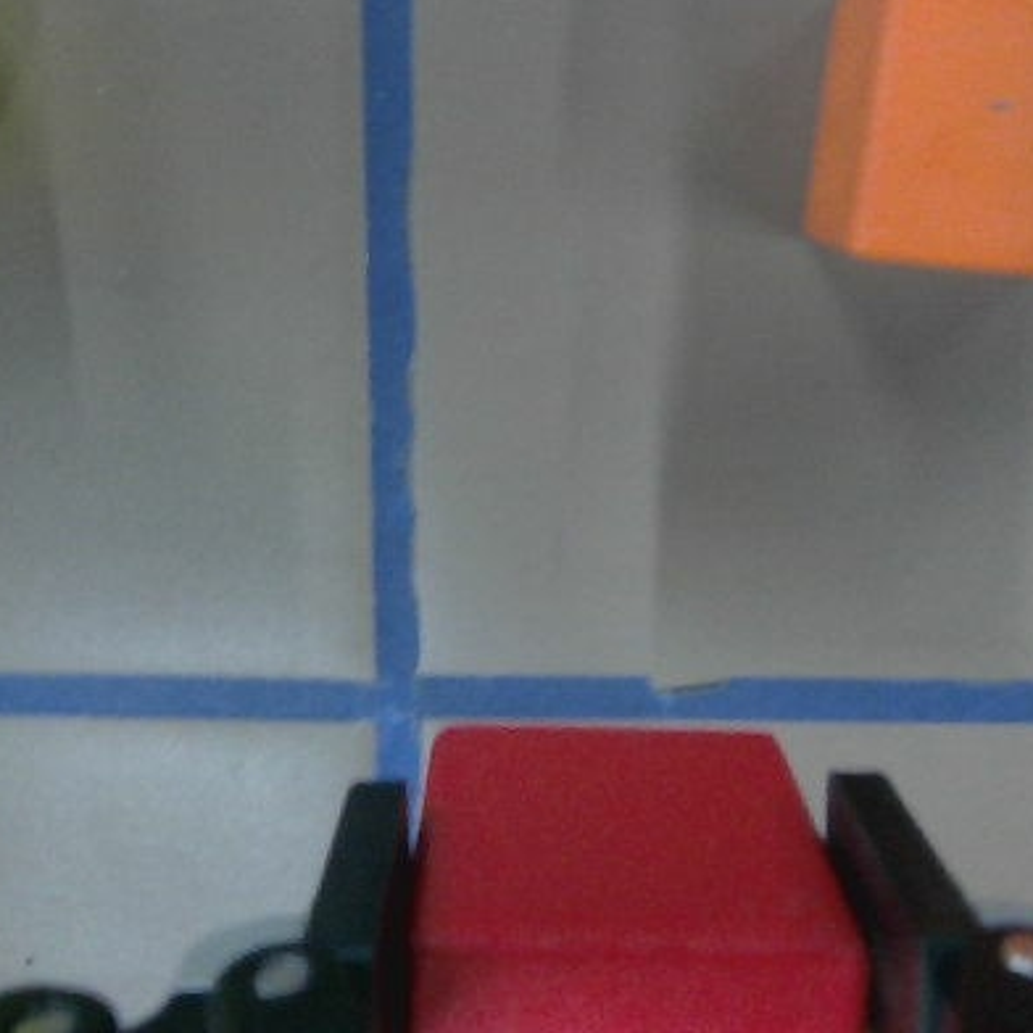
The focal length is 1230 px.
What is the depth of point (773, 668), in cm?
25.8
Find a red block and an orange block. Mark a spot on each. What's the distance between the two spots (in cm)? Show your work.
Red block: at (628, 881), depth ≈ 13.7 cm
Orange block: at (1013, 90), depth ≈ 18.7 cm
Gap in the image plane ≈ 11.9 cm
Depth gap = 18.7 - 13.7 = 5.0 cm
Total distance = √(gap in the image plane² + depth gap²) = √(11.9² + 5.0²) = 12.9 cm
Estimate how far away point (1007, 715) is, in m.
0.26
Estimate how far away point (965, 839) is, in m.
0.26
